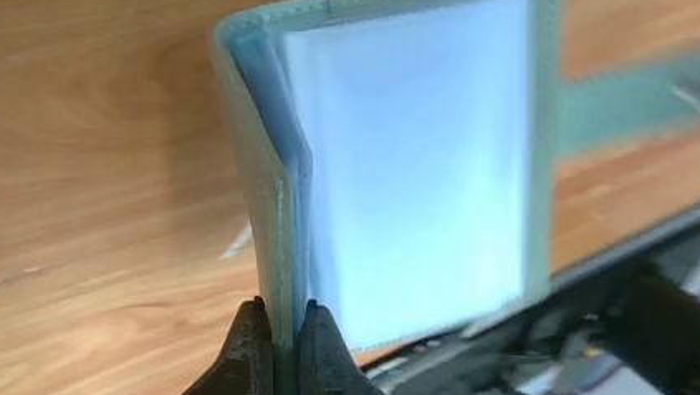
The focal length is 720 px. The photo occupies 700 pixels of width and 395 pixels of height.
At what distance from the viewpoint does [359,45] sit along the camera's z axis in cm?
16.7

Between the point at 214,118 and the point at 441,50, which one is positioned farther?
the point at 214,118

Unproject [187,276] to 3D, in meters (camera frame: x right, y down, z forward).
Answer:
(-0.054, 0.026, 0.232)

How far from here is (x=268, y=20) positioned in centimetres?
16.2

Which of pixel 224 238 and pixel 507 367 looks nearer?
pixel 224 238

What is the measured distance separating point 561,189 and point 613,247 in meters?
0.108

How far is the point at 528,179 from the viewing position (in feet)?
0.655

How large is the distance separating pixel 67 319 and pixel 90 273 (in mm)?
18

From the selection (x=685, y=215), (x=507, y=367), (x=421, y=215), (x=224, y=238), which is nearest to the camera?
(x=421, y=215)

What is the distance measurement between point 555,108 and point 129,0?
11.3 centimetres

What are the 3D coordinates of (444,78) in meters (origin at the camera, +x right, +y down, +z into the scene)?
(0.022, -0.029, 0.178)

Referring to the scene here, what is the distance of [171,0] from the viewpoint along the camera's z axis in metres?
0.177

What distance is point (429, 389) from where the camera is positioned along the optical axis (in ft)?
1.307

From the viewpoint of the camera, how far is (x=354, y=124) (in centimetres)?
17.5

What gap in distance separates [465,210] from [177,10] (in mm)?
91

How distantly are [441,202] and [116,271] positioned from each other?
99 millimetres

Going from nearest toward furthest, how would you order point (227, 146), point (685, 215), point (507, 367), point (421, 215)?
point (421, 215), point (227, 146), point (507, 367), point (685, 215)

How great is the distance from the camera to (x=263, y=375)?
0.103 m

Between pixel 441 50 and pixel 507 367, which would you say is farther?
pixel 507 367

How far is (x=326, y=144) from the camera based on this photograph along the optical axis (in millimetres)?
175

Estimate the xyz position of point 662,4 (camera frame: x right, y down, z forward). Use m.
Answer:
(0.134, -0.083, 0.324)

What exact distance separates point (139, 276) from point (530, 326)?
0.900ft

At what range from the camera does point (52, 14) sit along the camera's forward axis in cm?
16.0
